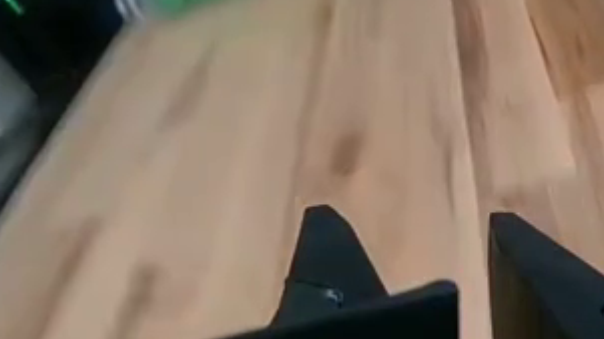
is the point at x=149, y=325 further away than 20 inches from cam no
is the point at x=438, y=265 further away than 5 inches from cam yes
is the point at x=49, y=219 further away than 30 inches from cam no
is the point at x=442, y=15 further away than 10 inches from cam yes
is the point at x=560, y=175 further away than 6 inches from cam yes
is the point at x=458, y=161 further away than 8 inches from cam yes
